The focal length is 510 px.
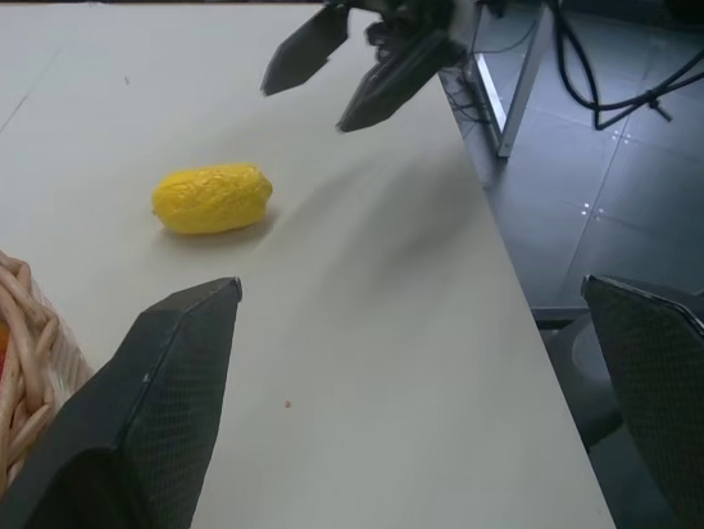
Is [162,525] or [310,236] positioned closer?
[162,525]

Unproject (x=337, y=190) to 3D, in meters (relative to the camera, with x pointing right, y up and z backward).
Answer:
(-0.010, 0.054, -0.370)

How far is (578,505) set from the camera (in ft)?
0.75

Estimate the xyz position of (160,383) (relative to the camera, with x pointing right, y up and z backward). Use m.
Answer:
(-0.024, -0.015, -0.064)

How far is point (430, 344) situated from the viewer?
0.927 feet

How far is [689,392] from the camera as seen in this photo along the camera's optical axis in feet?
0.23

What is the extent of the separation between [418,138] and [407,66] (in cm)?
16.0

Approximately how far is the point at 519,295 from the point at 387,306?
83 millimetres

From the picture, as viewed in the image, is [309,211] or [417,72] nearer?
[417,72]

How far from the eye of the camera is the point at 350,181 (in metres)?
0.38

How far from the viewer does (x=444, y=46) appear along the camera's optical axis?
0.27 meters

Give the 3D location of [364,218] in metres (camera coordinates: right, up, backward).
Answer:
(0.009, 0.032, -0.351)

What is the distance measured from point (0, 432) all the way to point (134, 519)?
120mm

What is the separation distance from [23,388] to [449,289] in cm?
22.3

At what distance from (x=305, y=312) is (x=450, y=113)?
253mm

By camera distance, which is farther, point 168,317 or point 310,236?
point 310,236

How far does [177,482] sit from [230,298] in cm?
3.6

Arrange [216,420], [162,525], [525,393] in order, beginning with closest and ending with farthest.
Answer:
1. [162,525]
2. [216,420]
3. [525,393]

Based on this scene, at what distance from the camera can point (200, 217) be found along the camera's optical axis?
1.038 feet

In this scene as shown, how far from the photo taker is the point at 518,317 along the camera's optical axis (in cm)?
29.8

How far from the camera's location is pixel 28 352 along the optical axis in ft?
0.56

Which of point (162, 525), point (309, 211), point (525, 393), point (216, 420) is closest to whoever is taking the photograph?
point (162, 525)

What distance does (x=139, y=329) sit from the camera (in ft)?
0.24
